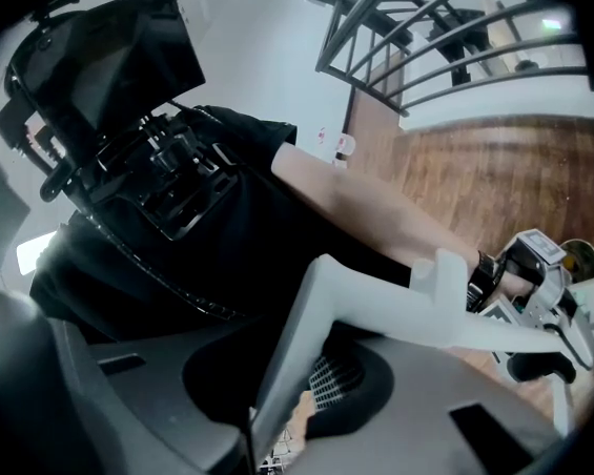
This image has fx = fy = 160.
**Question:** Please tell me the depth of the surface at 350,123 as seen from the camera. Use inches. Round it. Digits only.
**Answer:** 83

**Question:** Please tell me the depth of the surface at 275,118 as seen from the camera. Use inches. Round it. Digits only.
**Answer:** 75

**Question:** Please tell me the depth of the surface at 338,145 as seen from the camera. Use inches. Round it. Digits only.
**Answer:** 77

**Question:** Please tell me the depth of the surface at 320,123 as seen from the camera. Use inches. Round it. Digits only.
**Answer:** 81

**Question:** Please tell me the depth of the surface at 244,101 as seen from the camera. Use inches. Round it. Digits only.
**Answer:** 67

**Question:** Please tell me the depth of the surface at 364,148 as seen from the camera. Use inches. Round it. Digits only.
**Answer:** 69

